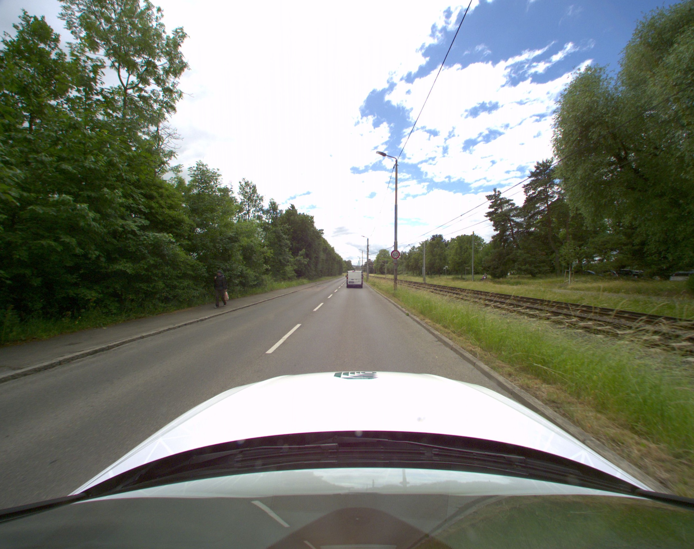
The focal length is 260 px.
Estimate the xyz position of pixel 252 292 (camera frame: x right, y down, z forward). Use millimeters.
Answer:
(-7098, 1401, 18536)

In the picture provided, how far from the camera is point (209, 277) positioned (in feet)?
43.7

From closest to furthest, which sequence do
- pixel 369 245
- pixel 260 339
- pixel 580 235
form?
pixel 260 339, pixel 580 235, pixel 369 245

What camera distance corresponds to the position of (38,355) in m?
4.87

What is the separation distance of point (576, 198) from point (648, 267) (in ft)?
41.9

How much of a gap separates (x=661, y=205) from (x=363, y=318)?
20637 mm

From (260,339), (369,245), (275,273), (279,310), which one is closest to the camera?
(260,339)

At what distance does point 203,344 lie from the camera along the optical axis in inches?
231

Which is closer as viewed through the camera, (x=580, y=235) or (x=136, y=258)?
(x=136, y=258)

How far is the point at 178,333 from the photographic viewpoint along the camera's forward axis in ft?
23.3

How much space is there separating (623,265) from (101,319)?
38555 millimetres

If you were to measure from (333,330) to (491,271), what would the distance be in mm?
39950

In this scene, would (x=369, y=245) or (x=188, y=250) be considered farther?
(x=369, y=245)

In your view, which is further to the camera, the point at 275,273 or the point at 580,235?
the point at 580,235

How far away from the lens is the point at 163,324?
8034 millimetres

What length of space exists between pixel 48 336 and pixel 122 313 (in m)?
2.45

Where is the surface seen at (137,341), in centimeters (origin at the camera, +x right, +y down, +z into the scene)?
(-521, 163, 632)

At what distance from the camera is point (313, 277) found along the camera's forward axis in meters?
49.2

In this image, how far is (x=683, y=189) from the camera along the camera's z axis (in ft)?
49.0

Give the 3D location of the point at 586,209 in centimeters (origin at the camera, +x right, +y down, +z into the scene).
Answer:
(1638, -438, 1813)

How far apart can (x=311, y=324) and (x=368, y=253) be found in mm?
44603

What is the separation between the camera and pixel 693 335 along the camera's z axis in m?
7.18

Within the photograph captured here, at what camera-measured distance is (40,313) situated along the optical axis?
22.3ft
